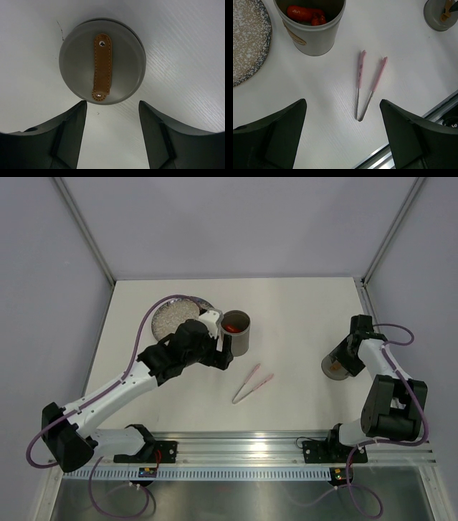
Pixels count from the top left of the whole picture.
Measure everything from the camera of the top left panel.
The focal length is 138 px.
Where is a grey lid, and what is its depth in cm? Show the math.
Pixel: (102, 60)
Endpoints: (59, 62), (145, 62)
Size in the image = 145 - 59 = 86 px
Actual size ~ 10.3 cm
Depth = focal length * actual size / size in the image = 138 * 10.3 / 86 = 16.5 cm
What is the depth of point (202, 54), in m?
0.166
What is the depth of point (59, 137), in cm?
7.6
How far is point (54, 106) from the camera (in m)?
0.224
